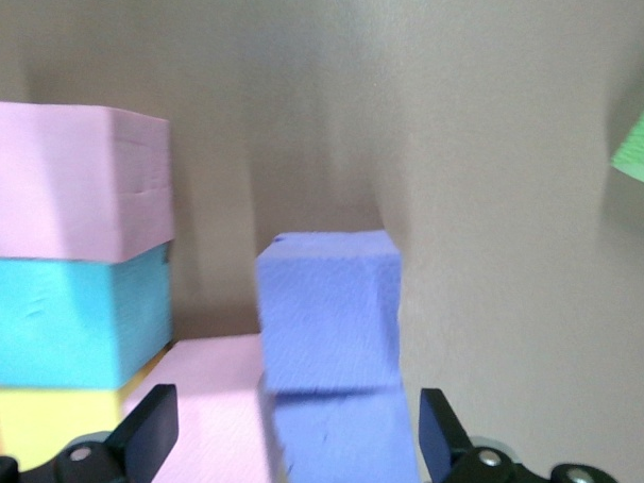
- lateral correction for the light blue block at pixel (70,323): 9.9 cm left
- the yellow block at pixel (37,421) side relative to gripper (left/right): left
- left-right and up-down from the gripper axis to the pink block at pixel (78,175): 8.8 cm left / 9.3 cm up
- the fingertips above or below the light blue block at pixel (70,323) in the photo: below
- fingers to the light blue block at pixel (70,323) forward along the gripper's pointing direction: 1.4 cm
